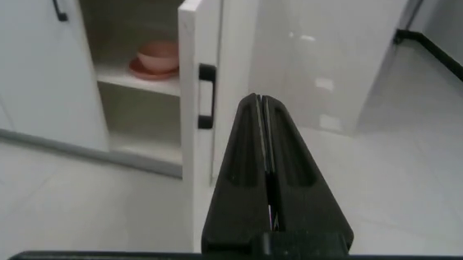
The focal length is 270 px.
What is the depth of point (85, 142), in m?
0.938
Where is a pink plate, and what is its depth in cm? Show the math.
Position in the image: (138, 70)
Endpoints: (129, 66), (172, 76)
Size in pixels = √((172 - 129)² + (76 - 66)²) = 44 px
Physical size ≈ 13.7 cm
Depth = focal length × physical size / size in pixels = 270 × 13.7 / 44 = 84.1 cm
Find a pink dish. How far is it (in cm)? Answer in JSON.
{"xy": [165, 59], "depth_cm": 79.3}
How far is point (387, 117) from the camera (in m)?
1.540
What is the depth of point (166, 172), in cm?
100.8
